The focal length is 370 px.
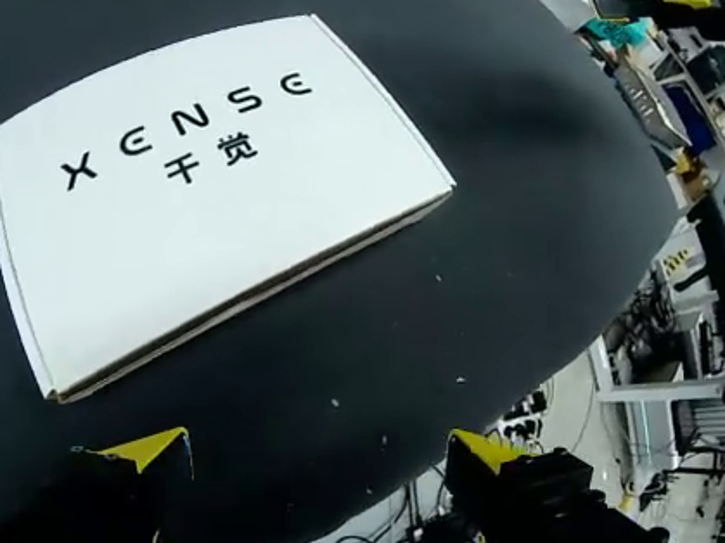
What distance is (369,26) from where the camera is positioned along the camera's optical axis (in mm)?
250

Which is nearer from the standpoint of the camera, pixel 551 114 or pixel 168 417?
pixel 168 417

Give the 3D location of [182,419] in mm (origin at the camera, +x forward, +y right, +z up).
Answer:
(134, -77, -63)

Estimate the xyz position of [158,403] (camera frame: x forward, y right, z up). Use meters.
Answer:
(0.132, -0.088, -0.056)

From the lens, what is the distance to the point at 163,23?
19.2 centimetres

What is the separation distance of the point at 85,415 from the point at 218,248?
9.9 cm

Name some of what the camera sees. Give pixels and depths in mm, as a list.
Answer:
- white box (217, 194): 134 mm

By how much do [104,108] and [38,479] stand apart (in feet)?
0.59

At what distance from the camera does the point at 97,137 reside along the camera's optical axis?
0.402 feet

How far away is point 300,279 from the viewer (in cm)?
16.8

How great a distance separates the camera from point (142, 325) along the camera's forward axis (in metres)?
0.11

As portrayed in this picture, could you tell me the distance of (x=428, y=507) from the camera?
2.625 feet

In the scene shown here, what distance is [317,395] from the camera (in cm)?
15.8

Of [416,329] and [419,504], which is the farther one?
[419,504]

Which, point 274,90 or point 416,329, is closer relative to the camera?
point 274,90

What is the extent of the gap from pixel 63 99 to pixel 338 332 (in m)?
0.18

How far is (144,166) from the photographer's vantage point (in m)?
0.13

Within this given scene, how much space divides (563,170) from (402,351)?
22.8 cm
